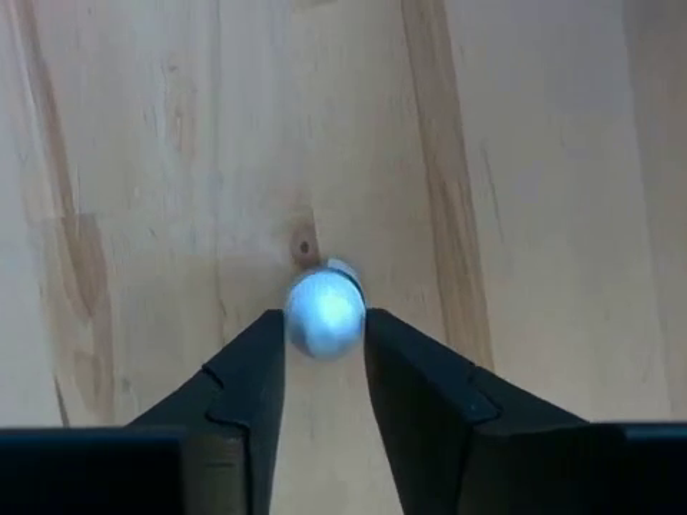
In gripper terms, how much left/right and up/down until the tool tip points at the white cap near (324, 311)? (Unit: cm) Return JSON. Count left and up as positive.
Answer:
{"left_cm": 0.3, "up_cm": 0.6}
